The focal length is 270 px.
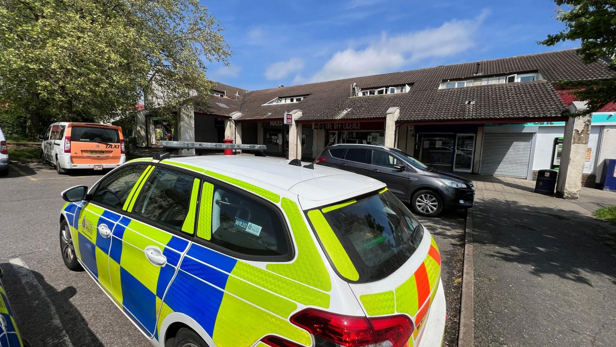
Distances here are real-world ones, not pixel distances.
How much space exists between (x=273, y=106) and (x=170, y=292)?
2081cm

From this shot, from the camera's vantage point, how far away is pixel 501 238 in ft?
16.8

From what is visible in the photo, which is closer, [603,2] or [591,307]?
[591,307]

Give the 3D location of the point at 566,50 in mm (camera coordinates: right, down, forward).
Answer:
(15001, -7104, 15820)

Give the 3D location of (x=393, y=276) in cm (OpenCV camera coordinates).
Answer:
(46, 55, 148)

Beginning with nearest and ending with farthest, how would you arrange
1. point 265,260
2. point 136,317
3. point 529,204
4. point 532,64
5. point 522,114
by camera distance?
point 265,260
point 136,317
point 529,204
point 522,114
point 532,64

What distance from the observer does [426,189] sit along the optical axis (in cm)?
662

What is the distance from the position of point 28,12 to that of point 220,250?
16312 millimetres

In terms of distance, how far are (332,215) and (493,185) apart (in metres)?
12.4

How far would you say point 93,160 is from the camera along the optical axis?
9195 millimetres

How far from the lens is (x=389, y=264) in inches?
61.4

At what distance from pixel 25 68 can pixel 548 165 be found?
21.7 m

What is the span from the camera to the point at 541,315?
2.88 m

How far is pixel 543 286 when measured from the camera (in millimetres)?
3438

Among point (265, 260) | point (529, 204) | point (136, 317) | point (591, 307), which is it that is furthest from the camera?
point (529, 204)

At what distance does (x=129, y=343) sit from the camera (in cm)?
225

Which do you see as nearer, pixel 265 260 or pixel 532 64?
pixel 265 260

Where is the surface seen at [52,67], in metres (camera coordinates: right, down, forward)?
(-8.49, -3.50, 9.05)

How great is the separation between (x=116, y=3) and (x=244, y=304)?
15.8 meters

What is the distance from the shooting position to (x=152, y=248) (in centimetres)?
187

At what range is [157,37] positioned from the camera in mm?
13414

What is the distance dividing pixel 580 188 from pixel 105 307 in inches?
610

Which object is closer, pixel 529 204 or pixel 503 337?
pixel 503 337
